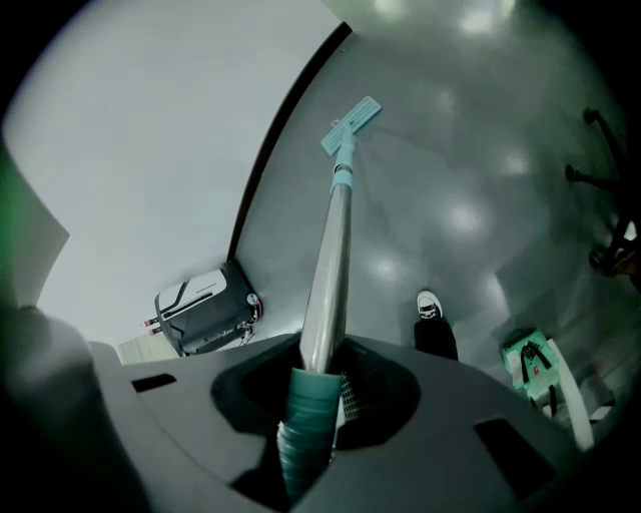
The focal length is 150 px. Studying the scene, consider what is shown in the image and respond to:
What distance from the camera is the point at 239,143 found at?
847mm

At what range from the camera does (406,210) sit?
25.40 inches

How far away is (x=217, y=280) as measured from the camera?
63.61 inches

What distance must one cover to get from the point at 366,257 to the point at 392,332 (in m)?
0.499

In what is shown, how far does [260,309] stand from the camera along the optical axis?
1.740 m

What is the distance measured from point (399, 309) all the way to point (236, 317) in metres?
1.675

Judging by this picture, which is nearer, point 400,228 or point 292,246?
point 400,228

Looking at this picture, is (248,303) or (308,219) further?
(248,303)

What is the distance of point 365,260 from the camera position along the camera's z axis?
2.741ft

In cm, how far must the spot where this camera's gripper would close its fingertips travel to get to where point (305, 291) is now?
112.6

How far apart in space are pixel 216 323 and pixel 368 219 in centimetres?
178.0

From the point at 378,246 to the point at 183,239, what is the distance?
64.88 inches

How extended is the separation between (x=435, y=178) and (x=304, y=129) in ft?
2.792

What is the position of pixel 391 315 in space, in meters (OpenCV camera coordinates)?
(0.410, 0.342, 0.810)

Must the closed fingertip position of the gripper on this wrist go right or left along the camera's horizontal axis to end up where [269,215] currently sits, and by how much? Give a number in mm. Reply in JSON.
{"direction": "left", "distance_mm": 436}

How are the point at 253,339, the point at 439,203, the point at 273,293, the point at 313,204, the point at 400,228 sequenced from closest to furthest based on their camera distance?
the point at 439,203, the point at 400,228, the point at 313,204, the point at 273,293, the point at 253,339

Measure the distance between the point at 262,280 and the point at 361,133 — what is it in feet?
5.065

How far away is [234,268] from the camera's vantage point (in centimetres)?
182.7

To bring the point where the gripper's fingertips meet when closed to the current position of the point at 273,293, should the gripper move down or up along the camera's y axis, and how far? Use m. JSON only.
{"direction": "down", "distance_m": 0.323}

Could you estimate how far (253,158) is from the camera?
102.3 centimetres

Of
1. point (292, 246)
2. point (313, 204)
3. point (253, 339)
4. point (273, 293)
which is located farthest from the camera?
point (253, 339)

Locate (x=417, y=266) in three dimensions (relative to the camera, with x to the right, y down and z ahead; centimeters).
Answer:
(47.2, 4.5, 67.2)

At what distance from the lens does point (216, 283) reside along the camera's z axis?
1582 mm

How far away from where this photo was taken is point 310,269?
1102 mm

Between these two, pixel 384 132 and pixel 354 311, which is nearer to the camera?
pixel 384 132

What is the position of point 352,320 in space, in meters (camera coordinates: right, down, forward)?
(0.212, 0.436, 0.988)

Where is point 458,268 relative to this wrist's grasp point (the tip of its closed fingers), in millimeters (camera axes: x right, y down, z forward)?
(633, -2, 446)
